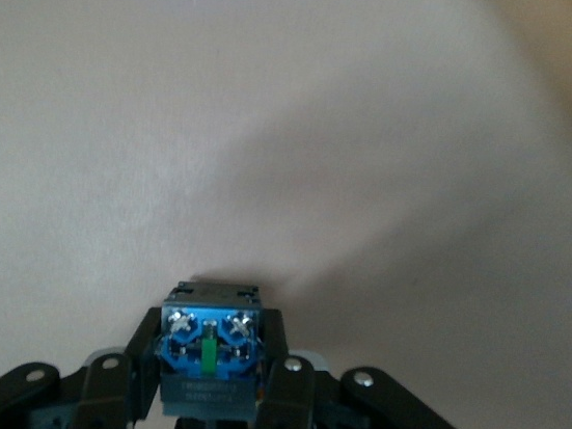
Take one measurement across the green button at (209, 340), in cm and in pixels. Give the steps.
True span: about 1.8 cm
Opposite edges: (209, 321), (209, 374)
Span in pixels = 374 - 321 = 53 px
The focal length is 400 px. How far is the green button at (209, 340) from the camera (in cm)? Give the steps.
Depth = focal length * true span / span in pixels = 400 * 1.8 / 53 = 13.6 cm
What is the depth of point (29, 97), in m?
0.18
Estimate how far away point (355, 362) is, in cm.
16.4
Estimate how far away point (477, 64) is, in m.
0.16
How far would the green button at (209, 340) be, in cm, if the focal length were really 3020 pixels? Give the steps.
Depth = focal length * true span / span in pixels = 3020 * 1.8 / 53 = 102.6 cm
